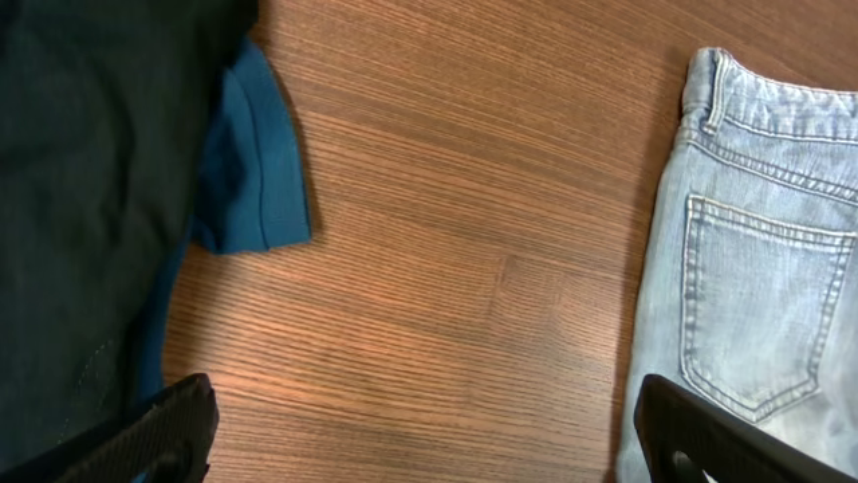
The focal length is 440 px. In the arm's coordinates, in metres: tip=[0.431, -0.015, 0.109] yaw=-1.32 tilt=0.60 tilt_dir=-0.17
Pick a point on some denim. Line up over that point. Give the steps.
Denim: at (746, 319)
Where the gripper would land: (359, 331)
Offset right in the picture ≈ 0.249 m
Offset up in the picture ≈ 0.001 m
Picture right, in the arm's axes = (cos(yaw), sin(yaw)) = (cos(-1.32), sin(-1.32)) = (0.248, -0.969)
Picture up, in the arm's axes = (-sin(yaw), cos(yaw)) = (0.969, 0.248)
Move = offset right * picture right + offset up * picture up = 0.249 * (0.248, -0.969) + 0.001 * (0.969, 0.248) = (0.063, -0.241) m
Target = tip + move = (0.431, -0.015) + (0.063, -0.241) = (0.494, -0.256) m
Distance to move = sqrt(0.063^2 + (-0.241)^2) = 0.249 m
Lined up before moving (within 0.02 m)? 0.249 >= 0.02, so no
